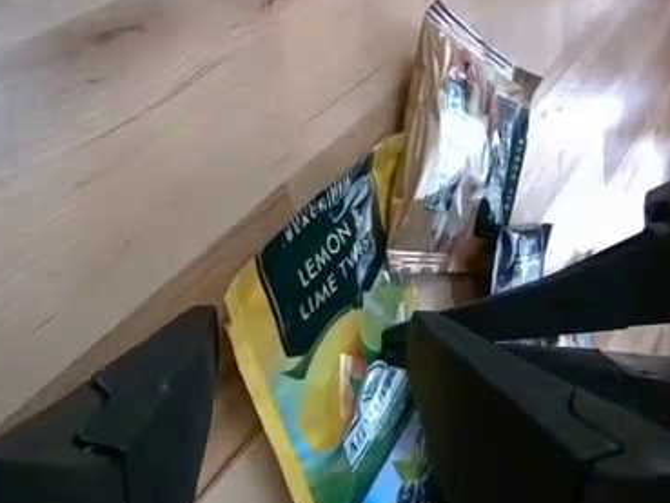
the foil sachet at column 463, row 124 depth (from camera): 15.1 centimeters
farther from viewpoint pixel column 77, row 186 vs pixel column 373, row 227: Pixel column 373, row 227
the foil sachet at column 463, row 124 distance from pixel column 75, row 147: 10.1 centimeters
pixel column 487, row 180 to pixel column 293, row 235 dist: 7.2 centimeters
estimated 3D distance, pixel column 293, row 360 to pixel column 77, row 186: 5.7 centimeters
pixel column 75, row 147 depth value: 7.8 centimeters
